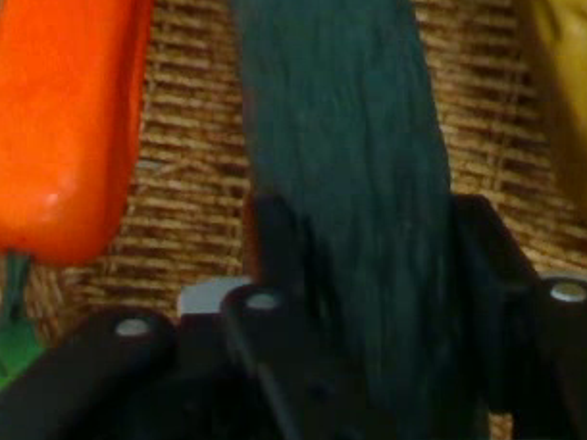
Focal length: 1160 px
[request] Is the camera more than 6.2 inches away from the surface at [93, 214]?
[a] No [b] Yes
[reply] [b]
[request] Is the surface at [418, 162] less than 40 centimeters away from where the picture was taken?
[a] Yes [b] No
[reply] [a]
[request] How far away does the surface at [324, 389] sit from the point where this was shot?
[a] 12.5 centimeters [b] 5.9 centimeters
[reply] [a]
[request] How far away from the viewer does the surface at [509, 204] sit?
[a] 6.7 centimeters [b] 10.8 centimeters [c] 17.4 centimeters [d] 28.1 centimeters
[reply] [d]
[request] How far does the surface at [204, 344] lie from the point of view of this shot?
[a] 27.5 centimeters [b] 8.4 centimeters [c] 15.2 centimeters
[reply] [c]
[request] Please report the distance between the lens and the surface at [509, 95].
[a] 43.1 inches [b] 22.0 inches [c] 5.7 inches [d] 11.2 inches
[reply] [d]
